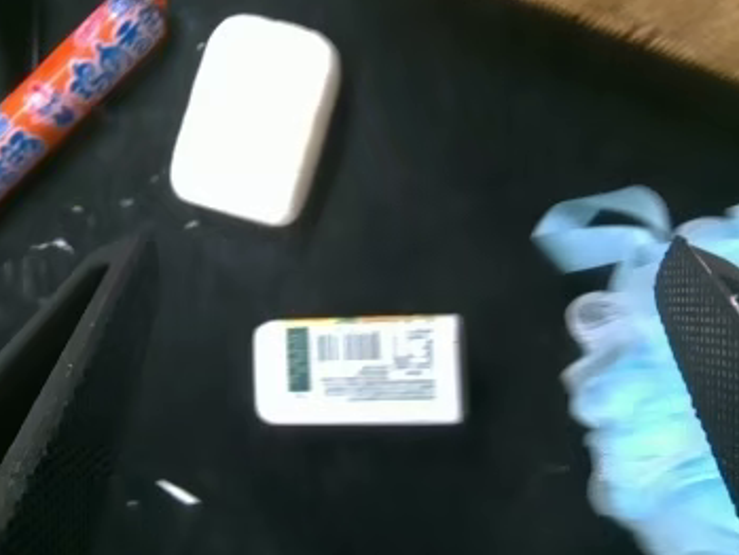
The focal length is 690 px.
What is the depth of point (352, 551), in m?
0.301
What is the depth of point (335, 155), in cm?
31.2
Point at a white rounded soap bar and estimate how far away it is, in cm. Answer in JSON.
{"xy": [265, 85], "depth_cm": 29.7}
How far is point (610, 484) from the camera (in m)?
0.220
